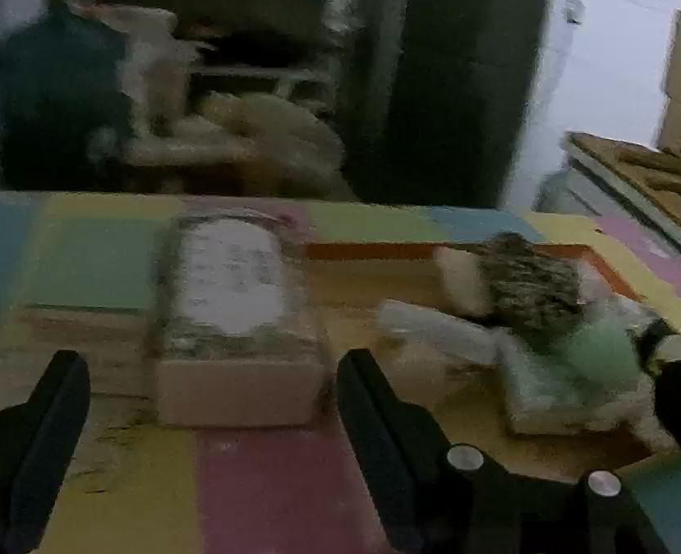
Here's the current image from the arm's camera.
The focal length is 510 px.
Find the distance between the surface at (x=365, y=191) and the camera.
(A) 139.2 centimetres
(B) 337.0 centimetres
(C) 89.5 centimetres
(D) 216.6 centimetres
D
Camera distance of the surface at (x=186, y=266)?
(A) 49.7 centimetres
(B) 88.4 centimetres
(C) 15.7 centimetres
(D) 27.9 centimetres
D
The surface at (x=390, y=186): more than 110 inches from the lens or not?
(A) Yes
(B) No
B
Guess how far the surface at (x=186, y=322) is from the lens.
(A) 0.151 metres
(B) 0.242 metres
B
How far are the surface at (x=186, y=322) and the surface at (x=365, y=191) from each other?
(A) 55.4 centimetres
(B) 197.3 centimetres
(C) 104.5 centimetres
B
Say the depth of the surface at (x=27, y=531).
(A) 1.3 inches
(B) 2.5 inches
B
